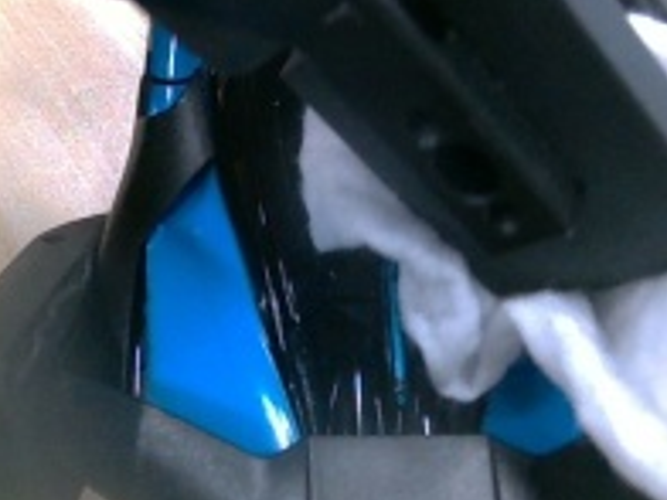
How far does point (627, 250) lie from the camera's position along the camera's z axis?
0.058 meters

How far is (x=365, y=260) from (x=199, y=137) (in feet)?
0.083

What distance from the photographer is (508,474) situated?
68 millimetres

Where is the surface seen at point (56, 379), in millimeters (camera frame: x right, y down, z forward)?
(-27, 13, 72)

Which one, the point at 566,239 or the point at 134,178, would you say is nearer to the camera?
the point at 566,239

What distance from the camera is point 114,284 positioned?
80 millimetres

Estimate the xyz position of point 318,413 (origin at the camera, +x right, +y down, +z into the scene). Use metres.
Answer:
(-0.002, 0.016, 0.073)

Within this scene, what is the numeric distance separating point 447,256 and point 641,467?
24 millimetres

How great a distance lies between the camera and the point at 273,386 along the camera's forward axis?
72 millimetres

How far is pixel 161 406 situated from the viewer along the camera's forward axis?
71mm

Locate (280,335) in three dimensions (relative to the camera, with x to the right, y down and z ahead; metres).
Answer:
(-0.006, 0.009, 0.077)

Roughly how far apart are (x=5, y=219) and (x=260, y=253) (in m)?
0.056

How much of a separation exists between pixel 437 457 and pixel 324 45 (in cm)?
4.0

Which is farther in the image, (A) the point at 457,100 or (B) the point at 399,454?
(B) the point at 399,454

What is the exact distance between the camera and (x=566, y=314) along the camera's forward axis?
0.211ft

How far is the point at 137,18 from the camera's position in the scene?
13.6 centimetres

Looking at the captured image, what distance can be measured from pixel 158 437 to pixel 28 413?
1.2 centimetres

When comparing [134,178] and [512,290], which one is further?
[134,178]

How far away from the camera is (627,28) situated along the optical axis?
51mm

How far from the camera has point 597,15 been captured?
0.157 ft
